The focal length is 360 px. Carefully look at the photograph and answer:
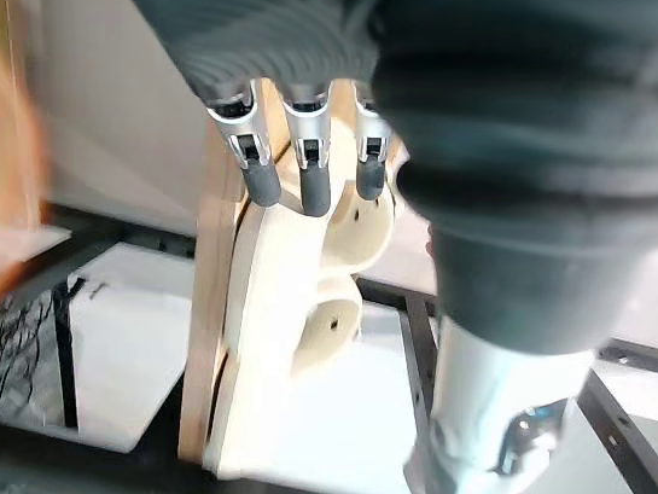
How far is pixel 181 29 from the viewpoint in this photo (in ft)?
0.203

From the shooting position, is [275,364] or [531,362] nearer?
[531,362]

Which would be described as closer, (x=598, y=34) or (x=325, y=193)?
(x=598, y=34)

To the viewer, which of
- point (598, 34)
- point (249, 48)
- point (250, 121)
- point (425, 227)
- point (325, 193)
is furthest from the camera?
point (425, 227)

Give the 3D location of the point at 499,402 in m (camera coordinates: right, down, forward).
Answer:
(0.029, 0.026, 0.061)

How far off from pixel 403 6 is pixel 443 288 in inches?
1.61

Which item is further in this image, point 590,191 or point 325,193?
point 325,193

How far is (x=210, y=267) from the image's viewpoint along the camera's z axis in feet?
0.426

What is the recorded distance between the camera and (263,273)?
0.432 ft

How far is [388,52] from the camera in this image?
53mm

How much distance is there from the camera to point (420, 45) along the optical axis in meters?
0.048

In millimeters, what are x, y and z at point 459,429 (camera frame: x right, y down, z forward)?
(25, 34, 67)

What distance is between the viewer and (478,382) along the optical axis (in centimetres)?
6.1

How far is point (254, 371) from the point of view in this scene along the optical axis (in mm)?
152

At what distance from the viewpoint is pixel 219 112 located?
9.1cm

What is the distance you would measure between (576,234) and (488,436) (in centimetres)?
4.0

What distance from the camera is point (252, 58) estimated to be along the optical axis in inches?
2.70

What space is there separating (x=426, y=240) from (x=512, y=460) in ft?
1.219

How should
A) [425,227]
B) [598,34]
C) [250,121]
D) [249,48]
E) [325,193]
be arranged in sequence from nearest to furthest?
[598,34], [249,48], [250,121], [325,193], [425,227]

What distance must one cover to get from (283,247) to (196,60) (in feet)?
0.236

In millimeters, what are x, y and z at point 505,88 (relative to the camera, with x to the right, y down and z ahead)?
(20, -18, 43)

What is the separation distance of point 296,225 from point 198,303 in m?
0.047

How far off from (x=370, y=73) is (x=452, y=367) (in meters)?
0.053
